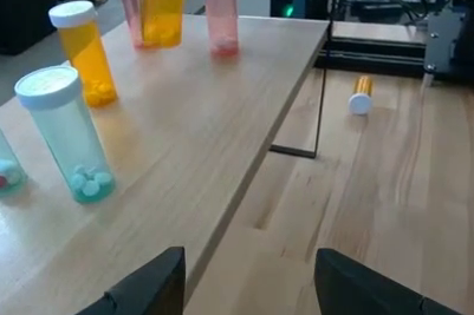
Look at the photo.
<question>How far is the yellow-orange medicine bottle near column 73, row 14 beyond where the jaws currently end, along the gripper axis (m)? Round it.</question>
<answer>About 0.15 meters along the axis.</answer>
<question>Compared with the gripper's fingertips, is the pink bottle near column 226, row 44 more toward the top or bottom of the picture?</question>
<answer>The pink bottle near column 226, row 44 is closer to the top edge than the gripper's fingertips.</answer>
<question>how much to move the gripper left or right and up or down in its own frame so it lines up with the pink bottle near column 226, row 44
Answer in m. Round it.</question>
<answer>It's 0.01 meters left and 0.07 meters up in the gripper's frame.</answer>
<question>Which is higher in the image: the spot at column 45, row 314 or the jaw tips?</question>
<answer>The jaw tips are higher in the image.</answer>
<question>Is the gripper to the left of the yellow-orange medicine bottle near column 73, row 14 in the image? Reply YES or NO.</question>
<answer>NO</answer>
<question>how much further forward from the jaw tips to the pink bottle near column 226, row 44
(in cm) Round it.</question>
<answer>That'd be 22 centimeters.</answer>
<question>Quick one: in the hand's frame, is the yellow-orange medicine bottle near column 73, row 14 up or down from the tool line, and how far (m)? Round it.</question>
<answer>Go 0.08 meters up.</answer>
